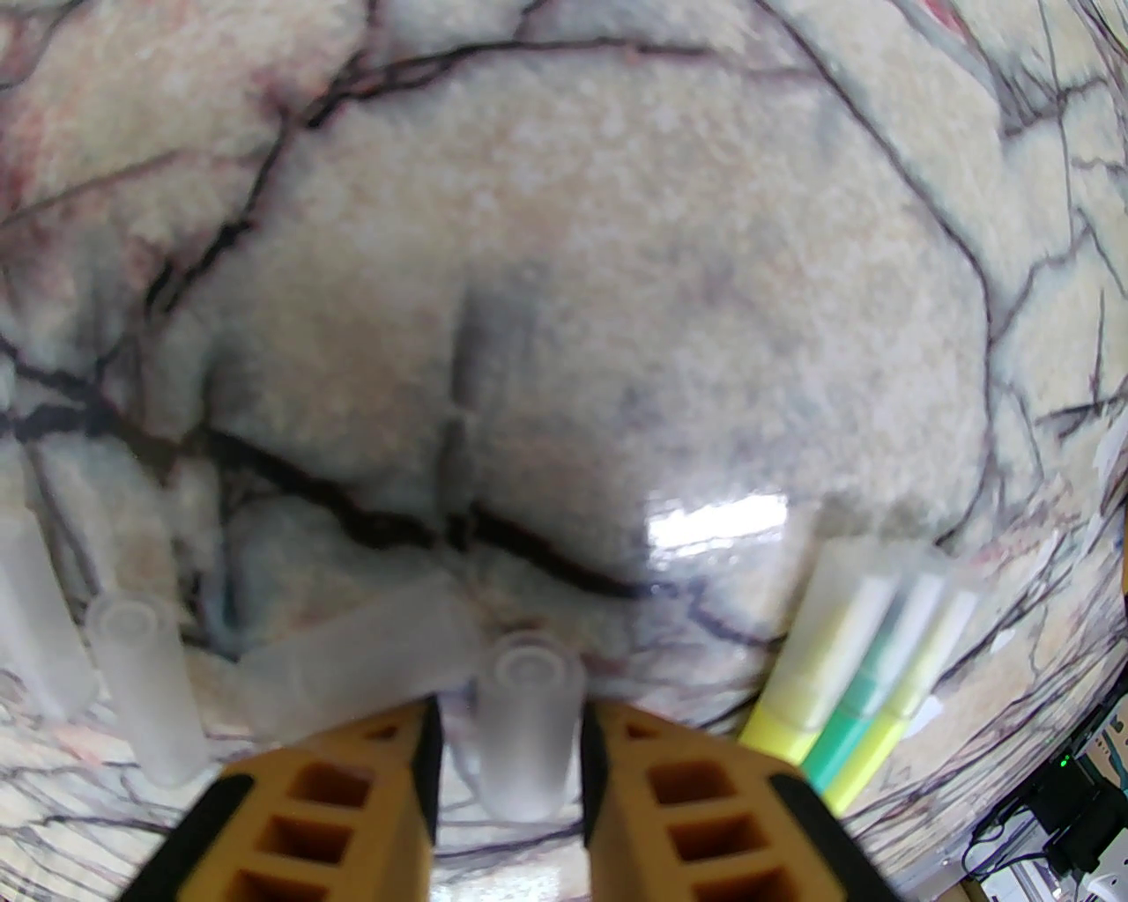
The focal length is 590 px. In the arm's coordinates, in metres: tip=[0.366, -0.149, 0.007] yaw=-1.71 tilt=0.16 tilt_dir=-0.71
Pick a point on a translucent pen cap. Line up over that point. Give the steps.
Translucent pen cap: at (530, 677)
Where the gripper would land: (481, 704)
Offset right in the image ≈ 0.007 m
Offset up in the image ≈ 0.017 m
Image right, in the arm's axes = (cos(yaw), sin(yaw)) = (cos(-1.71), sin(-1.71)) = (-0.139, -0.990)
Image up, in the arm's axes = (-sin(yaw), cos(yaw)) = (0.990, -0.139)
Move = offset right × image right + offset up × image up = 0.007 × (-0.139, -0.990) + 0.017 × (0.990, -0.139) = (0.016, -0.009) m
Target = tip + move = (0.366, -0.149) + (0.016, -0.009) = (0.382, -0.158) m
Length of the move = √(0.016² + (-0.009)²) = 0.018 m
Lined up before moving (within 0.02 m)? 0.018 < 0.02, so yes
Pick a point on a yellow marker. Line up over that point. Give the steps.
Yellow marker: at (851, 587)
Where the gripper would land: (481, 704)
Offset right in the image ≈ 0.060 m
Offset up in the image ≈ 0.024 m
Image right, in the arm's axes = (cos(yaw), sin(yaw)) = (cos(-1.71), sin(-1.71)) = (-0.139, -0.990)
Image up, in the arm's axes = (-sin(yaw), cos(yaw)) = (0.990, -0.139)
Move = offset right × image right + offset up × image up = 0.060 × (-0.139, -0.990) + 0.024 × (0.990, -0.139) = (0.015, -0.063) m
Target = tip + move = (0.366, -0.149) + (0.015, -0.063) = (0.381, -0.212) m
Length of the move = √(0.015² + (-0.063)²) = 0.065 m
Lined up before moving (within 0.02 m)? 0.065 ≥ 0.02, so no
